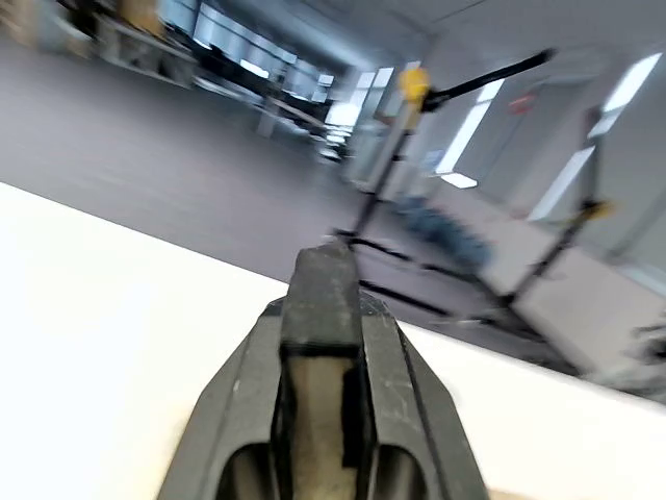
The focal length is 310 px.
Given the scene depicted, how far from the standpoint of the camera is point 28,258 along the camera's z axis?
1.006 feet

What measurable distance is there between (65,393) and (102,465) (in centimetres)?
6.3

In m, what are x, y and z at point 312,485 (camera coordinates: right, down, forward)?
(-0.004, 0.044, 0.065)

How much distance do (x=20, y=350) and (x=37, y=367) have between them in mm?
21

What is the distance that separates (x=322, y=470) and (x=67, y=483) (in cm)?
21.0

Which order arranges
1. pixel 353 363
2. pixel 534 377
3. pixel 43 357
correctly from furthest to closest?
pixel 534 377 > pixel 43 357 > pixel 353 363

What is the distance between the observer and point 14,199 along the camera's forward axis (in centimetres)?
36.5

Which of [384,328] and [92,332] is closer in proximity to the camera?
[384,328]

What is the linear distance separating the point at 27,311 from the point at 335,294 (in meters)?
0.320

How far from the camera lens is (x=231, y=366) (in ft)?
0.221

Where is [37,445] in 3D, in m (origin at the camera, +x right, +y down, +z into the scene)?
(-0.181, 0.106, 0.191)

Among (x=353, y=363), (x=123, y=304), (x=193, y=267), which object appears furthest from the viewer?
(x=193, y=267)

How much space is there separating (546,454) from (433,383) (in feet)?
1.502

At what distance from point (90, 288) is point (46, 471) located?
17.9 cm

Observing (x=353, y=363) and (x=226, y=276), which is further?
(x=226, y=276)

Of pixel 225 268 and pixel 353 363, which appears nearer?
pixel 353 363

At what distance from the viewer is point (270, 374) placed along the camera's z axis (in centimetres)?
6.4

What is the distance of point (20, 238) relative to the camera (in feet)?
1.060

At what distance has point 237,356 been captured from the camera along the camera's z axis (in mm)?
69

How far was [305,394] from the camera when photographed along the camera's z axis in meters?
0.062

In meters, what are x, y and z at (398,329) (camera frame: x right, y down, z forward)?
(0.015, 0.013, 0.075)

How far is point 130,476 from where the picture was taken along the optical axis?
197 mm

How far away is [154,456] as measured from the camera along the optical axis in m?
0.211
